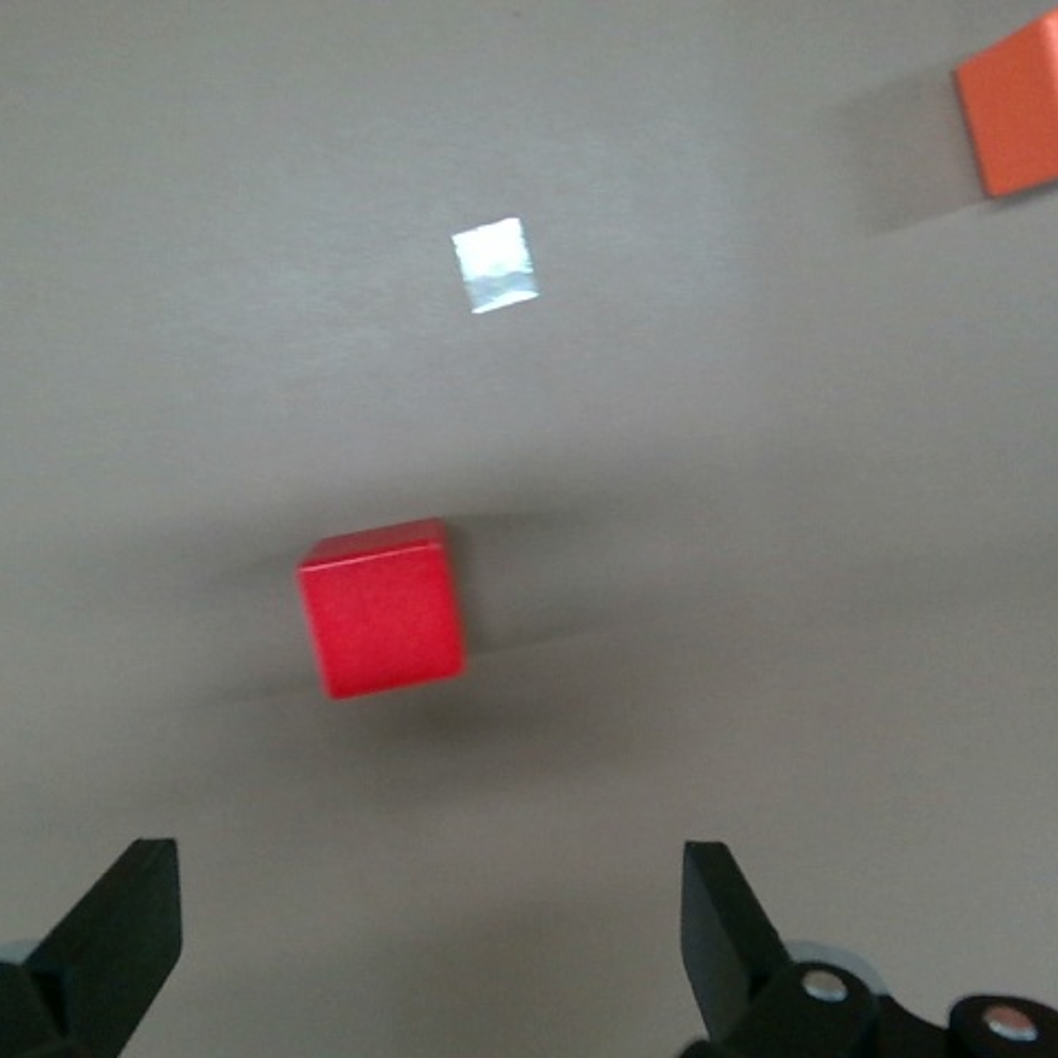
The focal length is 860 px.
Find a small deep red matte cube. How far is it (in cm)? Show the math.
Location: (380, 594)
Opposite edges: (309, 623), (454, 594)
Size in pixels = √((454 − 309)² + (623 − 594)²) = 148 px
Actual size ≈ 5.0 cm
Depth = focal length × actual size ÷ size in pixels = 860 × 5.0 ÷ 148 = 29.1 cm
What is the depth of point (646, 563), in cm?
34.1
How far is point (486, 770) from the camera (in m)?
0.352
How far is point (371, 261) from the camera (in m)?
0.315
